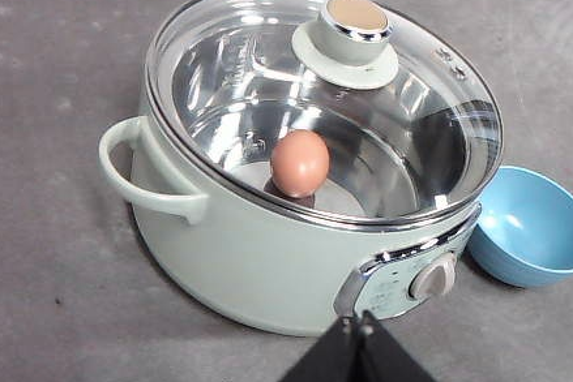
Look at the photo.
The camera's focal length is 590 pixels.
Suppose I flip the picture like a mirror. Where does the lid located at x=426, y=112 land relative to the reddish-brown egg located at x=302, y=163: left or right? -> Left.
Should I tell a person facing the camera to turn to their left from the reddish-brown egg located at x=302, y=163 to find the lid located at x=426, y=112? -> Yes.
